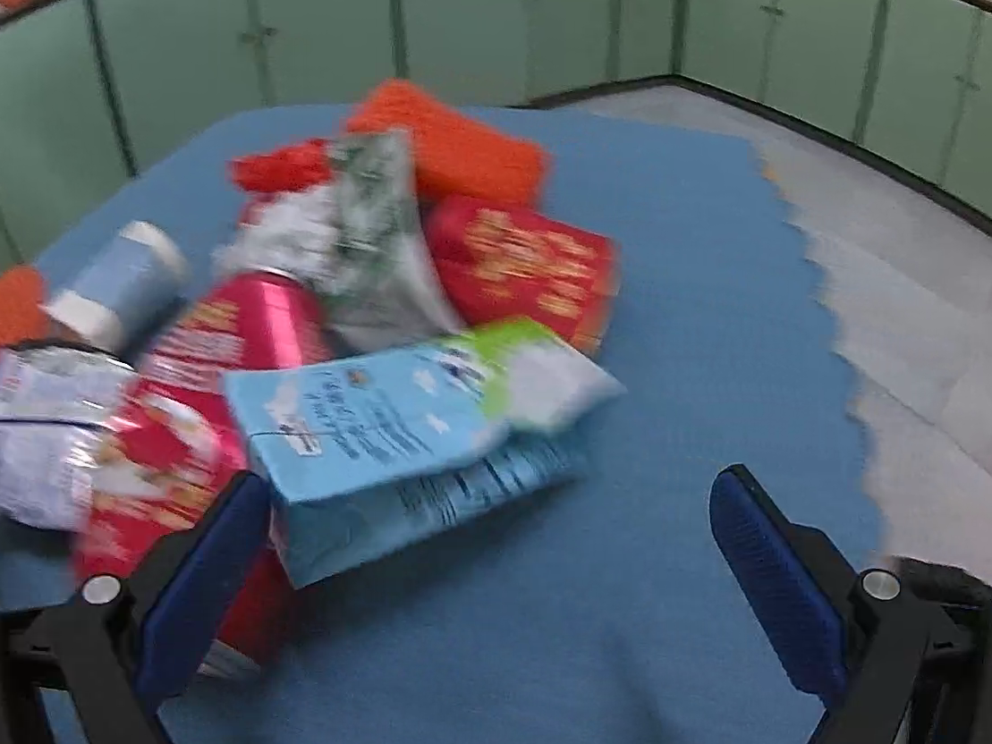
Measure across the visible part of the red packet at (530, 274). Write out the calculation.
Real size ≈ 8.3 cm
Edge pixels: (428, 250), (614, 295)
Size in pixels = √((614 - 428)² + (295 - 250)²) = 191 px
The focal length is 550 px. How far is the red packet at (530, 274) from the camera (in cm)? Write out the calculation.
Depth = focal length · real size / size in pixels = 550 · 8.3 / 191 = 23.9 cm
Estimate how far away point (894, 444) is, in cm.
75.0
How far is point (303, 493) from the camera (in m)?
0.11
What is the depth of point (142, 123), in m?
1.21
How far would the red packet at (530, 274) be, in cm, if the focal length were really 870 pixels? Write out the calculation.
Depth = focal length · real size / size in pixels = 870 · 8.3 / 191 = 37.8 cm
